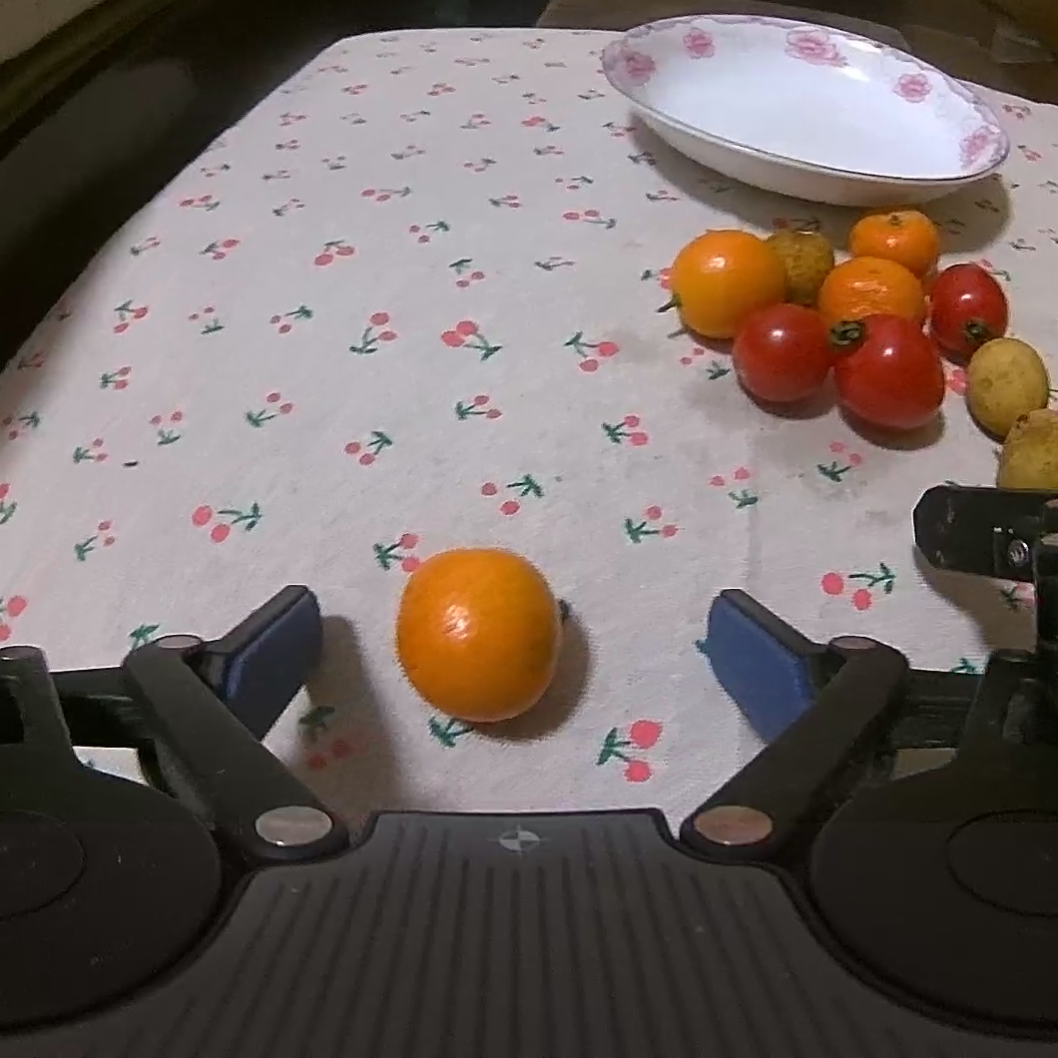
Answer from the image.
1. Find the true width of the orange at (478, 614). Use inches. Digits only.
1.2
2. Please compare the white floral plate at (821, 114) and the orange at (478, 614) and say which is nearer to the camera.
orange
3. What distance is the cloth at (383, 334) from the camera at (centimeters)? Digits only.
22.7
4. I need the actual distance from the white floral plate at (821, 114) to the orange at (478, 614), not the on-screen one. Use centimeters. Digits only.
30.6
